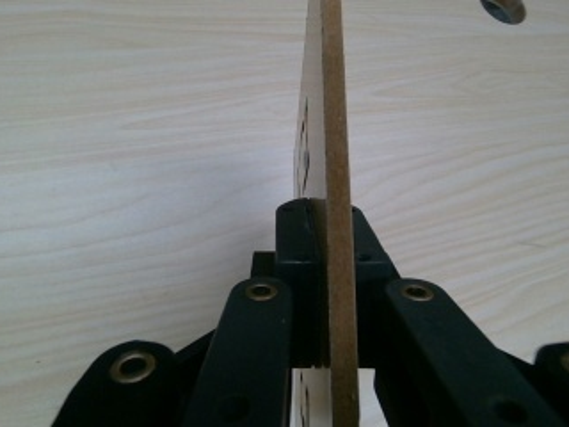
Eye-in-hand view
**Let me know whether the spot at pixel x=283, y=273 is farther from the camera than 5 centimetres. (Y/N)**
Y

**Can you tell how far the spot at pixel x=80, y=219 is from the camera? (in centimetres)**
21.3 centimetres

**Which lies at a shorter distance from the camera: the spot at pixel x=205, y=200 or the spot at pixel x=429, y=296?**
The spot at pixel x=429, y=296

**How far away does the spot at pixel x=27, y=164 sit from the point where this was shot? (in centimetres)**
21.7 centimetres

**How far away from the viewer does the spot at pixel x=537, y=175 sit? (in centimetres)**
29.8 centimetres

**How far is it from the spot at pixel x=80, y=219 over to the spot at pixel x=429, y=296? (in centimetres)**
19.9 centimetres

